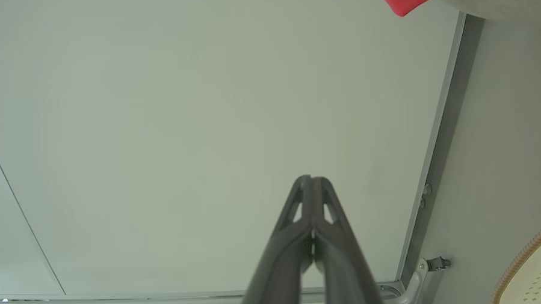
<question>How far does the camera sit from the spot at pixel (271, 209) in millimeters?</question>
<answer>905</answer>
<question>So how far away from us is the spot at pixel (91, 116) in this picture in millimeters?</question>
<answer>792</answer>
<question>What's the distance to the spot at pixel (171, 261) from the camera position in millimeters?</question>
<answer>1025</answer>
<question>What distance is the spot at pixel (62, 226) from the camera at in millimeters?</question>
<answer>965</answer>
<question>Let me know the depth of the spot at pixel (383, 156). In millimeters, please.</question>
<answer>803</answer>
